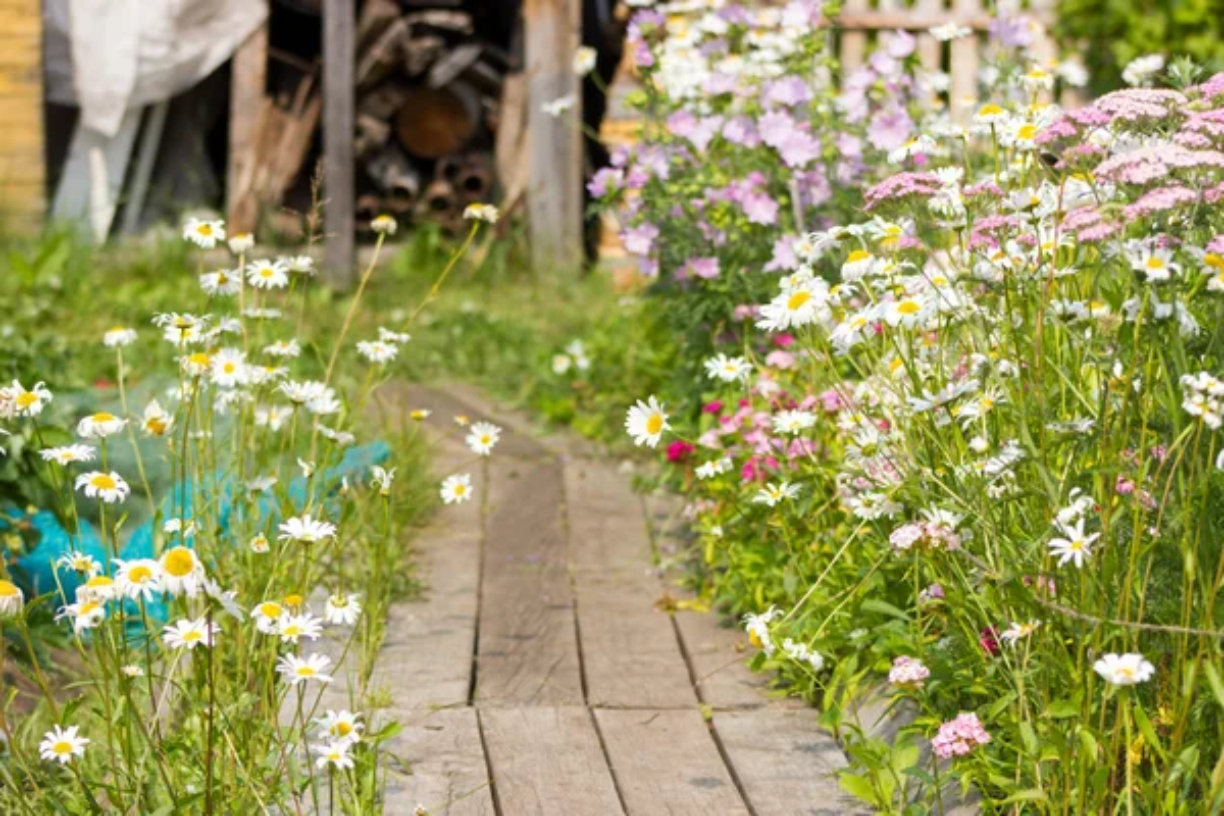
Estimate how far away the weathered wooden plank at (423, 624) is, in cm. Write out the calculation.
Edges: (451, 513), (433, 708)
Real span: about 39.7 cm
Apparent span = sqrt((451 - 433)^2 + (708 - 513)^2) = 196 px
Focal length: about 1770 px
Distance = focal length * real span / apparent span = 1770 * 39.7 / 196 = 358.5 cm
